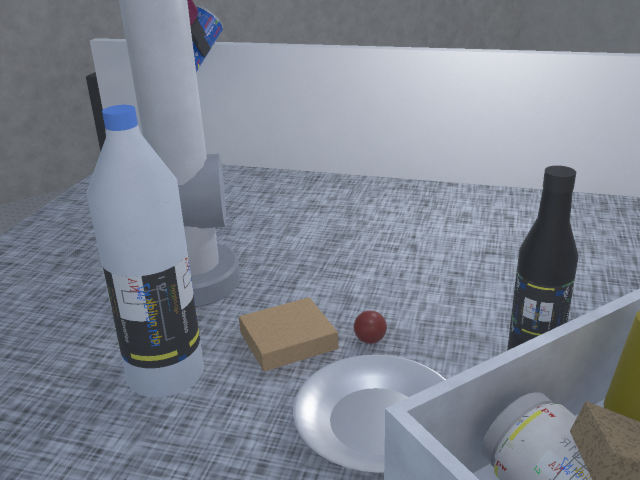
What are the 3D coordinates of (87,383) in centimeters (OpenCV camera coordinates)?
(-26.3, 16.3, 76.6)

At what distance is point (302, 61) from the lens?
3.933ft

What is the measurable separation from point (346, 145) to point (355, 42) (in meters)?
2.739

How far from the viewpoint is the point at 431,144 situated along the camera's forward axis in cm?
120.5

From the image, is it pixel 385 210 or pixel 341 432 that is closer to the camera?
pixel 341 432

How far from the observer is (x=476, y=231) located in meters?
1.058

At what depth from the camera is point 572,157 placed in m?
1.148

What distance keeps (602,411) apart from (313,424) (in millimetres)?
280

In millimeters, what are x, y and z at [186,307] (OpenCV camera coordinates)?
(-141, 72, 717)

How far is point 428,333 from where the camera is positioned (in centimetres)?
82.8

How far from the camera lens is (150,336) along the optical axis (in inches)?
27.68

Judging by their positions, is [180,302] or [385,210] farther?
[385,210]

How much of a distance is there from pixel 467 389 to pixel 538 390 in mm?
103

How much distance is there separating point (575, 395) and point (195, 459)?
381 millimetres

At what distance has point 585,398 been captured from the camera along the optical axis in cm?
68.9

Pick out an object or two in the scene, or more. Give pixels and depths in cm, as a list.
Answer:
- box (288, 333): 79.4 cm
- jar (534, 442): 53.5 cm

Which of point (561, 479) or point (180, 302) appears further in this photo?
point (180, 302)

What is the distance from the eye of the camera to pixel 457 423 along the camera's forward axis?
583mm
